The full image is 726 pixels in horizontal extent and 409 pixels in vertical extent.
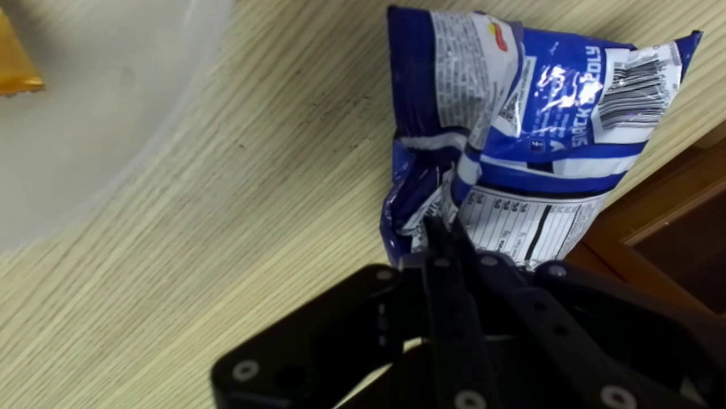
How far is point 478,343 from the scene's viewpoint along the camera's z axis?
8.3 cm

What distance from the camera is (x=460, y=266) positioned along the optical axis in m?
0.12

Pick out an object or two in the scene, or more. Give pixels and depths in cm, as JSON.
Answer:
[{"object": "blue bag", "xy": [532, 141], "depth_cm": 15.7}]

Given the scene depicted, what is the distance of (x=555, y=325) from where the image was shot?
3.48 inches

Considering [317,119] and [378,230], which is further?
[378,230]

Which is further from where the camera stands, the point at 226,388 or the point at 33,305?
the point at 33,305

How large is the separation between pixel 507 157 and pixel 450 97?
3.5 cm

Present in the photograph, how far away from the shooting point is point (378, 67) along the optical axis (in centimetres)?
18.2

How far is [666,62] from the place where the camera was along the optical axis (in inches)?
5.95

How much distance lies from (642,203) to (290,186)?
1.04m

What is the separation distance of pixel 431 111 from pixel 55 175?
0.390 feet

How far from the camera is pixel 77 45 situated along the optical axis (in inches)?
6.19

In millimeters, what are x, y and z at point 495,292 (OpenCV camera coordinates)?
(33, 24, 107)

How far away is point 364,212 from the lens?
217mm

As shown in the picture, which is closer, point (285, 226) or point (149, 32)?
point (149, 32)

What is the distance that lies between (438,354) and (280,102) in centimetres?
13.6

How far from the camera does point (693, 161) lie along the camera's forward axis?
0.98 meters

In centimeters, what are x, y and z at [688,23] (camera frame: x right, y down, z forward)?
(15.2, -8.3, 19.5)
